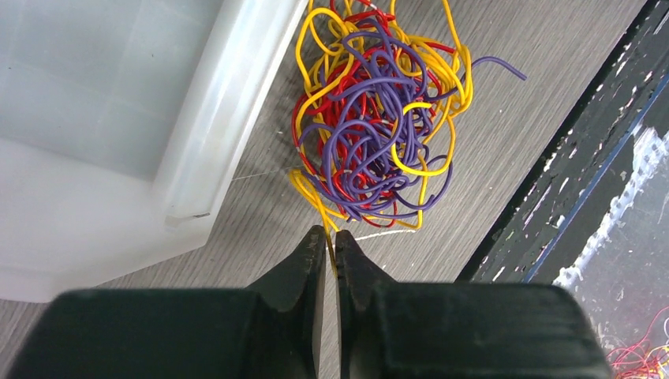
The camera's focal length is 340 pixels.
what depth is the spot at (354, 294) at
Somewhere near 0.076 m.
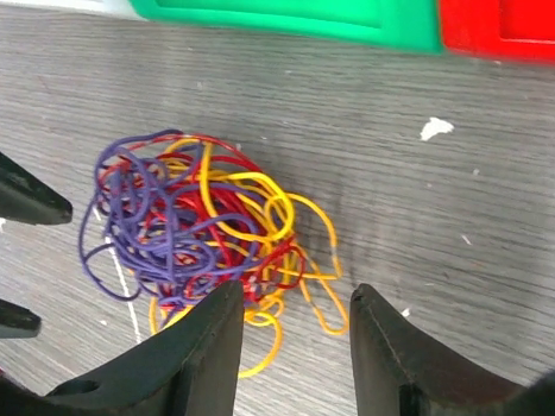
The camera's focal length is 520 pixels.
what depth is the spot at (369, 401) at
Somewhere near 0.103 m.
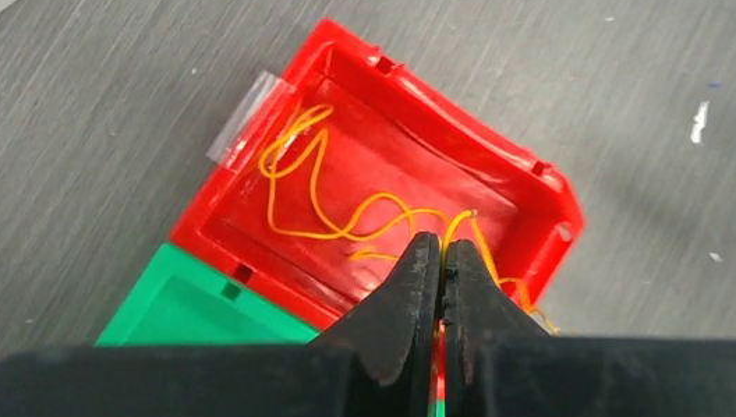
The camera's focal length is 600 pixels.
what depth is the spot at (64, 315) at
Somewhere near 0.341 m.
